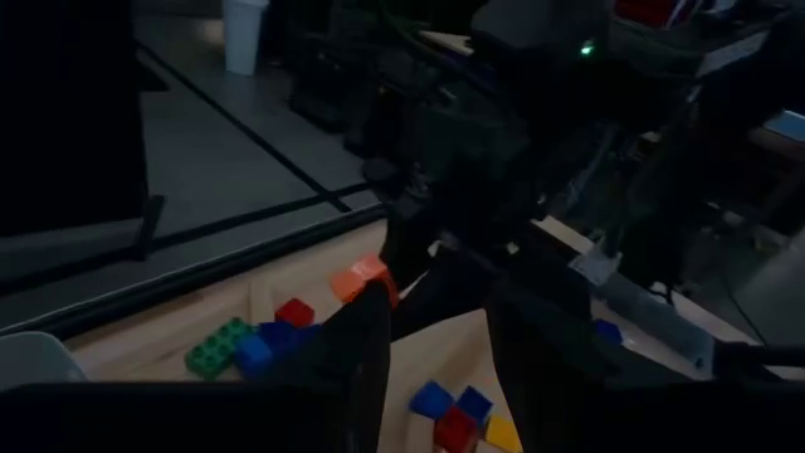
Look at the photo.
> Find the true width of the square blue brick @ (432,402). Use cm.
3.6 cm
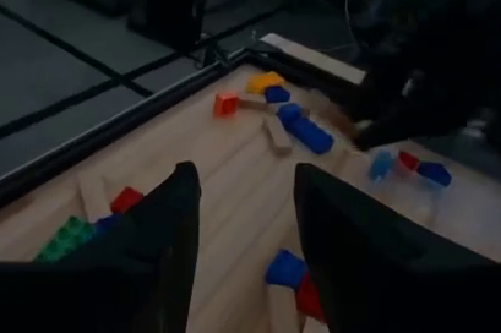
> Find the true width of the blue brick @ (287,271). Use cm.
3.2 cm
